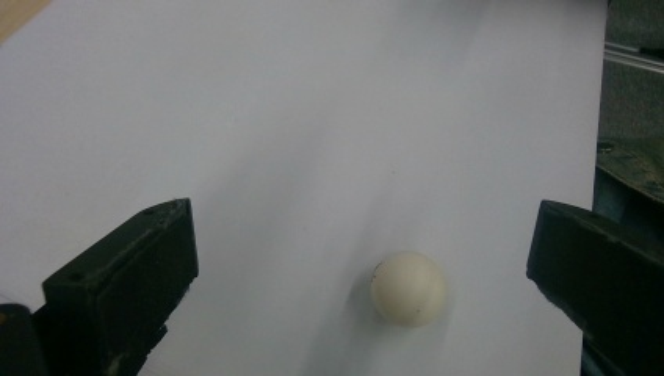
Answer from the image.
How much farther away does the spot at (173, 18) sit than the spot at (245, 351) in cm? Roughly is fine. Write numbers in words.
thirteen centimetres
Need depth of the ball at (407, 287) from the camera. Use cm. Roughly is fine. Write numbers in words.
seventeen centimetres
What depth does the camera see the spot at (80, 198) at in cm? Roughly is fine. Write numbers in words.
twenty-four centimetres
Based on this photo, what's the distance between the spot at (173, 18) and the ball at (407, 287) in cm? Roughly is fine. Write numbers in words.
thirty-two centimetres
